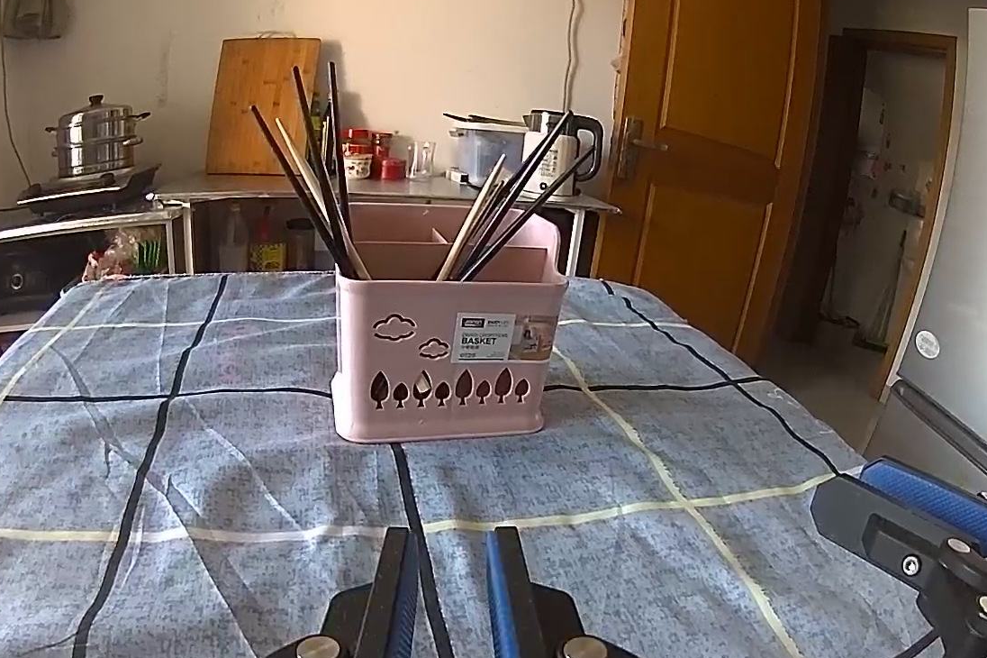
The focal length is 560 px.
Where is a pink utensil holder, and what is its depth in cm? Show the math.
Location: (436, 360)
Endpoints: (338, 320), (554, 329)
Apparent span = √((554 - 338)² + (329 - 320)²) = 216 px
Physical span ≈ 14.1 cm
Distance from the camera = focal length · physical span / apparent span = 560 · 14.1 / 216 = 36.6 cm
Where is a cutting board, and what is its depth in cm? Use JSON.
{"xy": [256, 68], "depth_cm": 136.6}
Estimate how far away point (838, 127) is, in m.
2.356
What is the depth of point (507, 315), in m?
0.349
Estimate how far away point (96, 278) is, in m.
1.180
